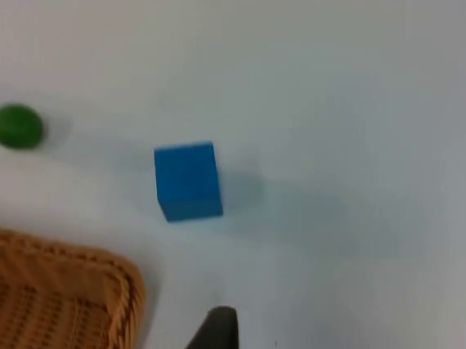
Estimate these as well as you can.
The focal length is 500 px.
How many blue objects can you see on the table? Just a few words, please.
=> Just one
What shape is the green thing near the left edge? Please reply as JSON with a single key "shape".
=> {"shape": "round"}
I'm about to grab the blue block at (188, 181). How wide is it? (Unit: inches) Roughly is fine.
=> 2
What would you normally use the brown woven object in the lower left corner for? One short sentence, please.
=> It is a basket, normally used for holding or carrying things.
